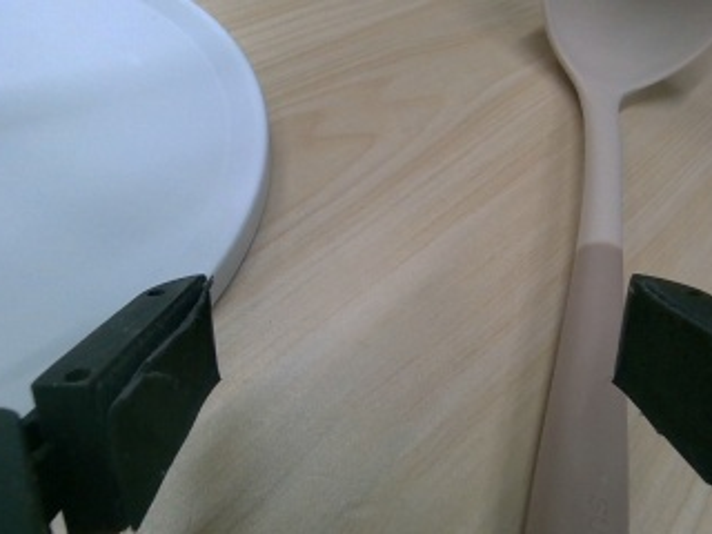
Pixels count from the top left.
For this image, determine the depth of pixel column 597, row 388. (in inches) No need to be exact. 5 in.
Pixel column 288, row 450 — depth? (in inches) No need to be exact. 5 in.
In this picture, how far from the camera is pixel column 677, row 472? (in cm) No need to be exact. 14 cm.
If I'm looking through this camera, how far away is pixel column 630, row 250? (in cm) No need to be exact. 18 cm.
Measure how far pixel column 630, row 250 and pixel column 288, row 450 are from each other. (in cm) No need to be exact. 14 cm.
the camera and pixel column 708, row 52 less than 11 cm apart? Nope.
